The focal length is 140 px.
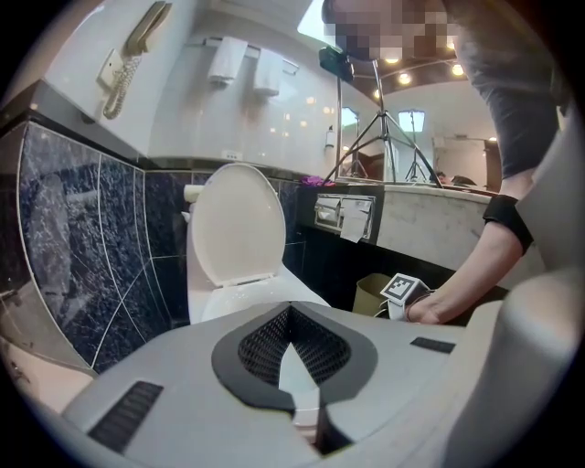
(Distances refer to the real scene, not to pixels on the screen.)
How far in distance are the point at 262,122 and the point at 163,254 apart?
0.864 meters

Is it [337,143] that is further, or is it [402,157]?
[402,157]

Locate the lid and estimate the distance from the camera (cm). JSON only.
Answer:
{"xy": [237, 219], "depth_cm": 48.9}

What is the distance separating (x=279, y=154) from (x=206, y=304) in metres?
0.793

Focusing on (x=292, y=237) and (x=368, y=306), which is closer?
(x=368, y=306)

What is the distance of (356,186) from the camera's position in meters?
0.516

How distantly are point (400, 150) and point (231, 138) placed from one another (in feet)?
5.165

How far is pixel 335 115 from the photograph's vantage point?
0.864 meters

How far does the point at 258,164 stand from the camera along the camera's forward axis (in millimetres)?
686

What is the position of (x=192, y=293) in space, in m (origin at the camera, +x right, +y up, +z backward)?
(-0.341, -0.213, -0.404)

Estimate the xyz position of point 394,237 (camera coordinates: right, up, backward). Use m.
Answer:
(0.363, -0.014, -0.412)

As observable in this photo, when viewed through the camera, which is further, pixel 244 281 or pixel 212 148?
pixel 212 148

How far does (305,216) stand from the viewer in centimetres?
80.9

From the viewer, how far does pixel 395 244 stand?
0.410m

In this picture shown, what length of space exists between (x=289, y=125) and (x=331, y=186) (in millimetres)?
482

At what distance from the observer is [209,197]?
430 millimetres

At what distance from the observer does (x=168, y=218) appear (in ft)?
1.712

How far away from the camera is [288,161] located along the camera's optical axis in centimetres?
77.2
